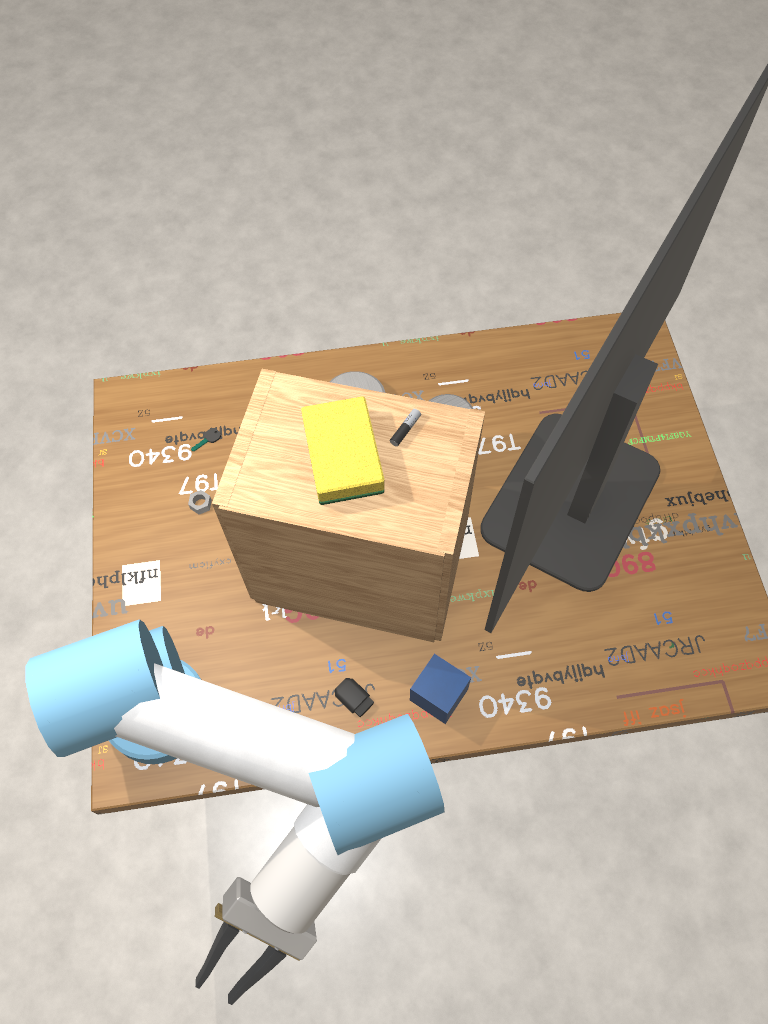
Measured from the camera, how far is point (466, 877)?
1.49 metres

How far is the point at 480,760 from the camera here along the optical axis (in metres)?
1.58

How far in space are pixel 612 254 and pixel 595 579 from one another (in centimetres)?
129.3

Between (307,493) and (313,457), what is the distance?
0.04 m

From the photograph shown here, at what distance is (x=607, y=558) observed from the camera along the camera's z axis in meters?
1.09

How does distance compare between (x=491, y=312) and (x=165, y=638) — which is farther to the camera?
(x=491, y=312)

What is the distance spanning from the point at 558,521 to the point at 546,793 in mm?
659

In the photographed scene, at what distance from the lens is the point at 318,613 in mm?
1057

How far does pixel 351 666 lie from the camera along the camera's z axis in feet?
3.40

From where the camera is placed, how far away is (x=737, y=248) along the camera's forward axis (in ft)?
6.96

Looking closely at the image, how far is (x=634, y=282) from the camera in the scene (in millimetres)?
2077

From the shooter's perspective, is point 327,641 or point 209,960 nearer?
point 209,960

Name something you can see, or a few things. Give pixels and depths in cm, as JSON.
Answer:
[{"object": "nut", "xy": [197, 497], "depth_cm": 113.6}, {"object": "sponge", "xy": [343, 450], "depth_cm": 84.8}]

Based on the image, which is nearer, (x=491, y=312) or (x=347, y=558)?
(x=347, y=558)

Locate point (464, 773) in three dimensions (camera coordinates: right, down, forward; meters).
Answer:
(0.144, 0.468, 1.568)

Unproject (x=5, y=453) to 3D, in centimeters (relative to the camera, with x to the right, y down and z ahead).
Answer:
(-81.4, -12.6, 188.5)

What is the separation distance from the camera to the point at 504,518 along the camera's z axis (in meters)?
1.11

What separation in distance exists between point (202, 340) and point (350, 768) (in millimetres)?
1475
